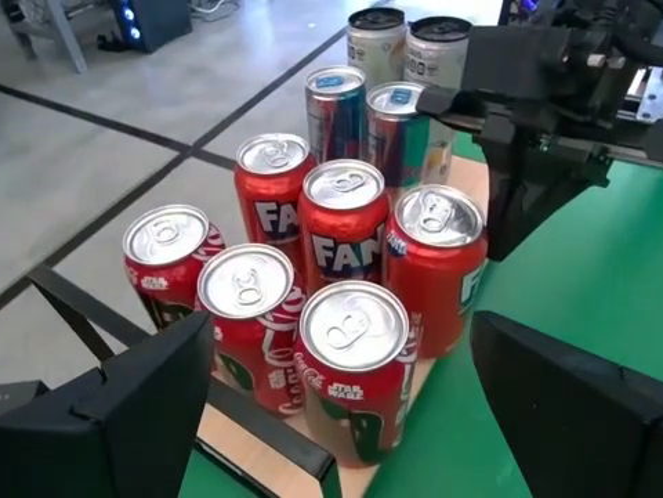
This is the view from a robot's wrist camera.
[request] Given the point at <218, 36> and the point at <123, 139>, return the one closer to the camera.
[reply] The point at <123, 139> is closer.
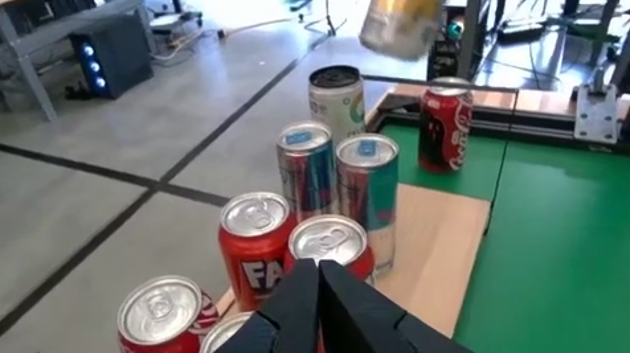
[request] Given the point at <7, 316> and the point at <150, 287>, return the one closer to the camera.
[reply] The point at <150, 287> is closer.
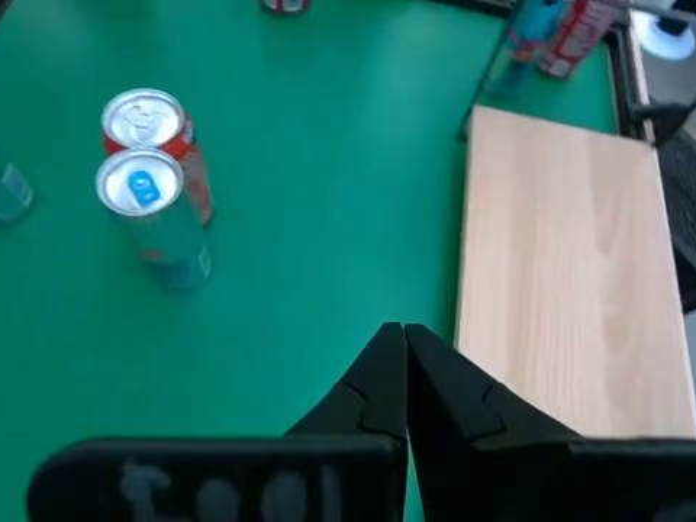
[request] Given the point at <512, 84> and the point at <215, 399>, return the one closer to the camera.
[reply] The point at <215, 399> is closer.
